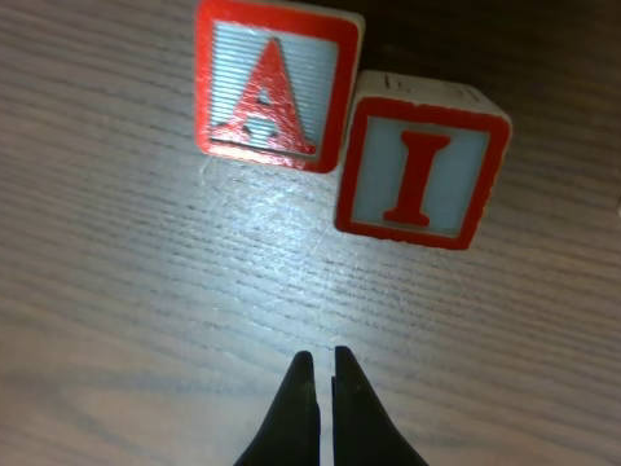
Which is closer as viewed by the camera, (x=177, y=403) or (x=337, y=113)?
(x=337, y=113)

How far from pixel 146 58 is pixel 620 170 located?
0.12m

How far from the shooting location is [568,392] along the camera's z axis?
14.3 cm

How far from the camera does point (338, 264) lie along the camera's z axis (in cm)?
13.0

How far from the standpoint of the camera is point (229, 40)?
0.07m

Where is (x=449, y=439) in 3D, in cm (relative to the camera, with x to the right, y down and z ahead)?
(5.4, 8.0, 16.2)

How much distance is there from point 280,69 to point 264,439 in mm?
62

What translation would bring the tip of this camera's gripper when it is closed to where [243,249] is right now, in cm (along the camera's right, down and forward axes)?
(-2.1, -2.9, 3.7)

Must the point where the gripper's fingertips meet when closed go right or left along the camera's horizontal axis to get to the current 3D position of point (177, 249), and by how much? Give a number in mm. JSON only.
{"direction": "left", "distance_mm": 43}

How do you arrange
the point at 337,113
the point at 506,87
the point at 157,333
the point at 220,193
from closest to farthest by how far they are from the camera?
the point at 337,113, the point at 506,87, the point at 220,193, the point at 157,333

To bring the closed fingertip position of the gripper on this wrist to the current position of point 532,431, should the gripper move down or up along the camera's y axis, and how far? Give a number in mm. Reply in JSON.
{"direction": "down", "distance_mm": 39}

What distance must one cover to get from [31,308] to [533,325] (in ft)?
0.58

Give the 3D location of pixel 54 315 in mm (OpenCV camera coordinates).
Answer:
(-97, 31, 158)

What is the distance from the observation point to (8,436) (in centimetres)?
20.3

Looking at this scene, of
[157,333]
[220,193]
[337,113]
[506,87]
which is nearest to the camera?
[337,113]

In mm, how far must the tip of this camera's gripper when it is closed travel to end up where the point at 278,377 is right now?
67

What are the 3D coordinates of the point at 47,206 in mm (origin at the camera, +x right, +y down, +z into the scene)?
(-84, -9, 134)

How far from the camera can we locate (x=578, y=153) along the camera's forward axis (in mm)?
105

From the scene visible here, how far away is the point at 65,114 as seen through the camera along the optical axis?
118mm

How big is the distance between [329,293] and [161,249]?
0.185 ft

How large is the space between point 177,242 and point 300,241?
4.0 centimetres

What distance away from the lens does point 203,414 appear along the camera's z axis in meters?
0.17

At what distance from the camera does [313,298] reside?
13.8 centimetres

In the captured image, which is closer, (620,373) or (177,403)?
(620,373)

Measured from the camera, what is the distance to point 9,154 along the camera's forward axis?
0.415 feet

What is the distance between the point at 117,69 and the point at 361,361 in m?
0.12
